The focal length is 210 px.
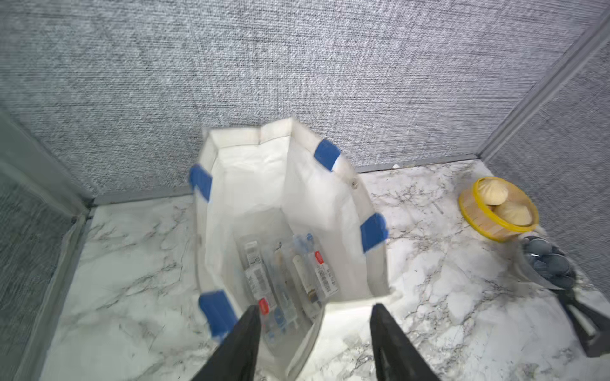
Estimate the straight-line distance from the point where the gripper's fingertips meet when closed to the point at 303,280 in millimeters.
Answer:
292

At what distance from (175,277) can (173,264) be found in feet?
0.083

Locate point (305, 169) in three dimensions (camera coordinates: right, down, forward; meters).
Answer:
(-0.009, -0.039, 0.364)

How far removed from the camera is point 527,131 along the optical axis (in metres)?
0.668

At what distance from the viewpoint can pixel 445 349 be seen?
0.392 metres

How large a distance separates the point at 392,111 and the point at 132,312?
670 millimetres

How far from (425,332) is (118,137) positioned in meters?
0.681

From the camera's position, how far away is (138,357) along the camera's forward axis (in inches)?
12.65

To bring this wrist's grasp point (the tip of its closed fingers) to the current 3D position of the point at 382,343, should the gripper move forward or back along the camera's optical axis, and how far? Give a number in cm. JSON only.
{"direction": "back", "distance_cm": 1.8}

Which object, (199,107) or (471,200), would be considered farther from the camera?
(471,200)

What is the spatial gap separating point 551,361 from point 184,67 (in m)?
0.843

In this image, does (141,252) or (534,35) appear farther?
(534,35)

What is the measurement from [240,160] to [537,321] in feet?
2.210

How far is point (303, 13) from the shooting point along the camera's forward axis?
1.155 feet

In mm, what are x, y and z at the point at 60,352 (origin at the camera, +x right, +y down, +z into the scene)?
(-368, 217, 312)

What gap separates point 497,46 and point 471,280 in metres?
0.509

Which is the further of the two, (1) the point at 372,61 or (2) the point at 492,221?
(2) the point at 492,221

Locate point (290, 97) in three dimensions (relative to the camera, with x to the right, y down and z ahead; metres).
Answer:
(-0.043, -0.192, 0.454)

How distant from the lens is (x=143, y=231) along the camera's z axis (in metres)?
0.429

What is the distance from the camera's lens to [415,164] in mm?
683

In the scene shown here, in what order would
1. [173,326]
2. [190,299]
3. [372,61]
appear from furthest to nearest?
[372,61], [190,299], [173,326]

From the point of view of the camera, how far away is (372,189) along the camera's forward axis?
1.922 feet

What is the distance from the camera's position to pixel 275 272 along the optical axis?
413 millimetres

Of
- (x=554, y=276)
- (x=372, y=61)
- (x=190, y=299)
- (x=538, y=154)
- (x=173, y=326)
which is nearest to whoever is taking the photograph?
(x=173, y=326)

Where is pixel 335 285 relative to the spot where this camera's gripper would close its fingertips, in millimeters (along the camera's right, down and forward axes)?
(42, 96, 268)

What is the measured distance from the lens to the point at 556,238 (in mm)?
634

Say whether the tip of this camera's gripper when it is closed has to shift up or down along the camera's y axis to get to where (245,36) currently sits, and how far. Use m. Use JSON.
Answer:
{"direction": "up", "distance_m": 0.293}
